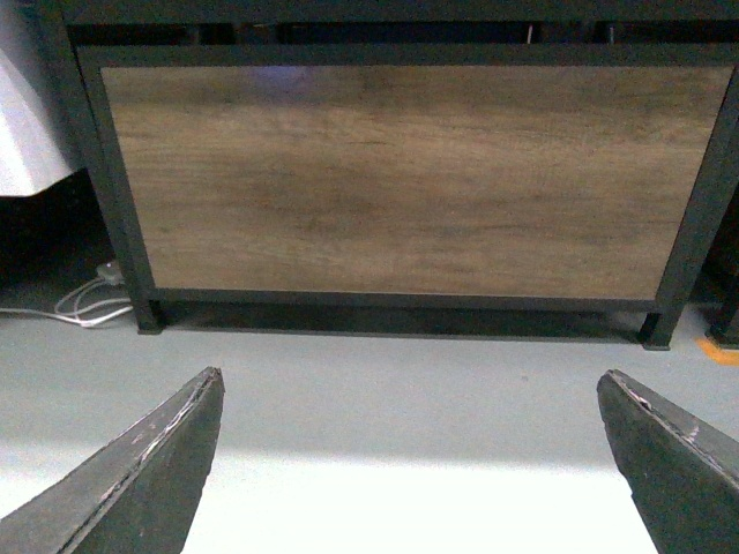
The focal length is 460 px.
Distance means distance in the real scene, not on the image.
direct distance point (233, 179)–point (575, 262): 59 cm
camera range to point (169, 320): 96 cm
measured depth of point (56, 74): 68 cm
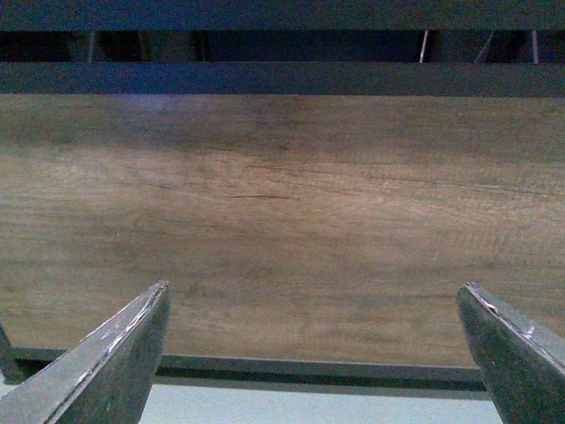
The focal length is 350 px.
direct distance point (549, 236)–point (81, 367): 48 cm
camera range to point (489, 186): 38 cm
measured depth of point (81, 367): 7 cm
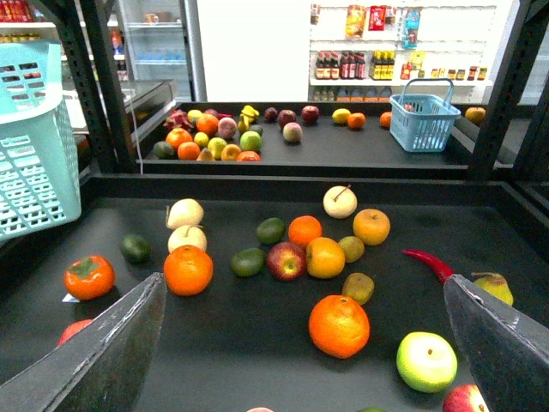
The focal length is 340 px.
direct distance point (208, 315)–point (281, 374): 19 cm
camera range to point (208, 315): 65 cm
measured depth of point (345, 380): 53 cm
